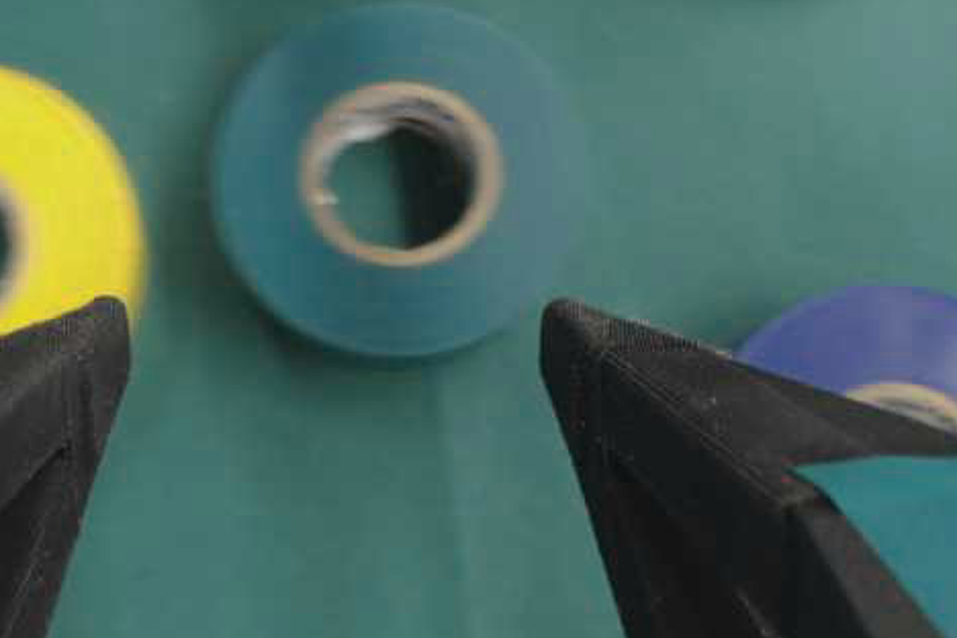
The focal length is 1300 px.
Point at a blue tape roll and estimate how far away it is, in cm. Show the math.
Pixel: (397, 307)
Endpoints: (213, 179), (581, 179)
Span in the image = 581 - 213 = 368 px
Real span ≈ 7.0 cm
Depth = focal length * real span / span in the image = 1300 * 7.0 / 368 = 24.7 cm
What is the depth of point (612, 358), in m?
0.142
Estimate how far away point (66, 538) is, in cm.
14.5
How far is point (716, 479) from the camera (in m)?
0.109
